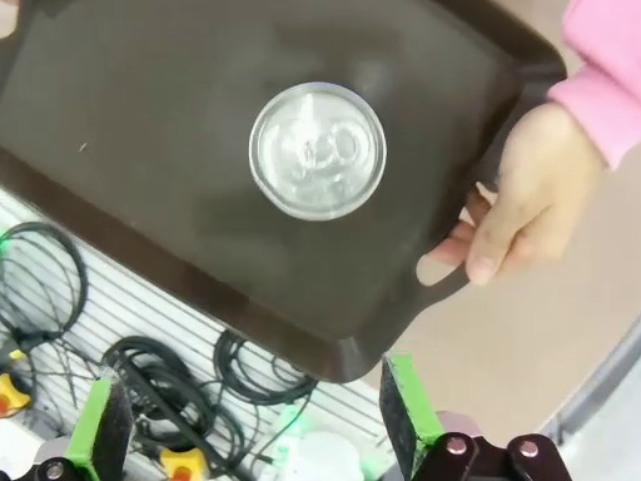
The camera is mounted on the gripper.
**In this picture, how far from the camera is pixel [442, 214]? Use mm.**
313 mm

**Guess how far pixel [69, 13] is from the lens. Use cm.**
26.8 cm

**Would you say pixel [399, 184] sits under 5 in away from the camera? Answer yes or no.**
no

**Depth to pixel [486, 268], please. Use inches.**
10.3 in

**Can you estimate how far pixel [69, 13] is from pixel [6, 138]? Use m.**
0.115 m

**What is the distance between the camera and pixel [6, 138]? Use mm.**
301 mm

